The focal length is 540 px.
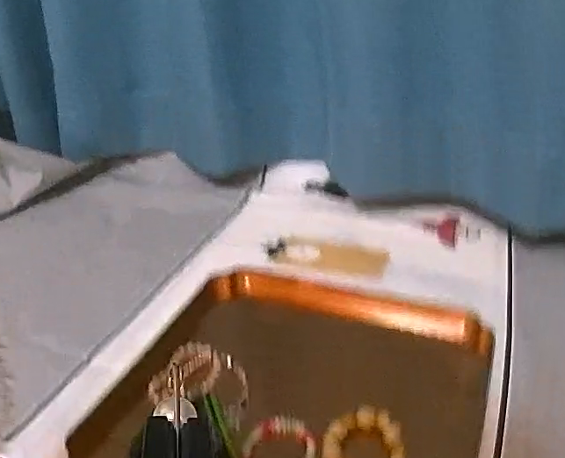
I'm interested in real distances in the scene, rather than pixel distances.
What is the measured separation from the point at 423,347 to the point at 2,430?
330 millimetres

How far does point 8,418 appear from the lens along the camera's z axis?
0.35m

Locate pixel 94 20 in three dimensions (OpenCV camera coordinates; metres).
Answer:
(-0.242, -0.291, 0.669)

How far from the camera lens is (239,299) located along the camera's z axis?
0.48 meters

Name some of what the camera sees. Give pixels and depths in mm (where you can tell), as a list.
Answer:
- thin chain necklace [181,398]
- copper tray [355,302]: 460 mm

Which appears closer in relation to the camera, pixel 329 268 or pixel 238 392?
pixel 238 392

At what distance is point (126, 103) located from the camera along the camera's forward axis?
74.3 cm

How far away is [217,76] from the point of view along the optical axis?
634 millimetres

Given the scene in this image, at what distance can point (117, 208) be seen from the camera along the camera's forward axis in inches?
26.74

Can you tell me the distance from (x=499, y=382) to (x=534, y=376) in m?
0.03

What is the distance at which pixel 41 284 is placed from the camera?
0.52 m

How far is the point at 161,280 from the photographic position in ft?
1.69

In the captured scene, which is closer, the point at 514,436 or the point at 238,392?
the point at 514,436

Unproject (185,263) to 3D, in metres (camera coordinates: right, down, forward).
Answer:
(-0.099, 0.035, 0.547)

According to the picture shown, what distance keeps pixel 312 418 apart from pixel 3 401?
0.24 meters

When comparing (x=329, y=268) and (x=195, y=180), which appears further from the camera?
(x=195, y=180)

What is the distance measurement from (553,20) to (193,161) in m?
0.48

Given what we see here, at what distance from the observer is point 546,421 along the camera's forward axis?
0.33 m
